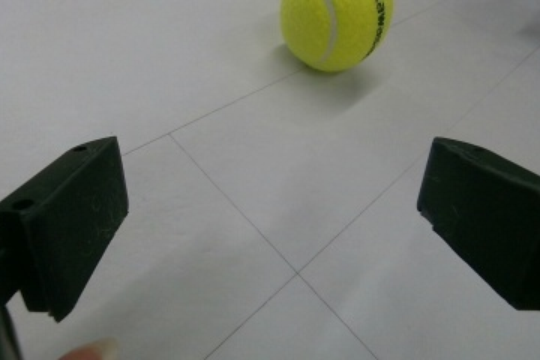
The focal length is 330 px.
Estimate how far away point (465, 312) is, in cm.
13.3
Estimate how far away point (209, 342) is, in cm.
11.1
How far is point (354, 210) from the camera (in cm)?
15.4
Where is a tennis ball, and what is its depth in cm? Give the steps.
Pixel: (335, 29)
Edges: (284, 36), (384, 36)
Span in the image = 384 − 284 = 100 px
Physical span ≈ 5.7 cm
Depth = focal length × physical span / span in the image = 330 × 5.7 / 100 = 18.8 cm
